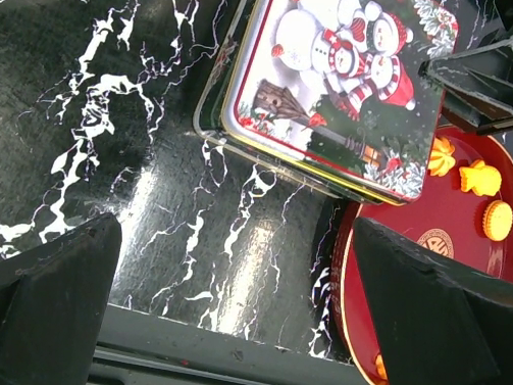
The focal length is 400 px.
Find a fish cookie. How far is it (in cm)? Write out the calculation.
Pixel: (479, 178)
Opposite edges: (480, 159), (480, 195)
Apparent span = 195 − 159 = 36 px
Physical span ≈ 4.2 cm
Distance from the camera = focal length × physical span / apparent span = 400 × 4.2 / 36 = 46.7 cm
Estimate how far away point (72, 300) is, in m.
0.105
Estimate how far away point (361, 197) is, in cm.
31.6
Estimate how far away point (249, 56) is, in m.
0.259
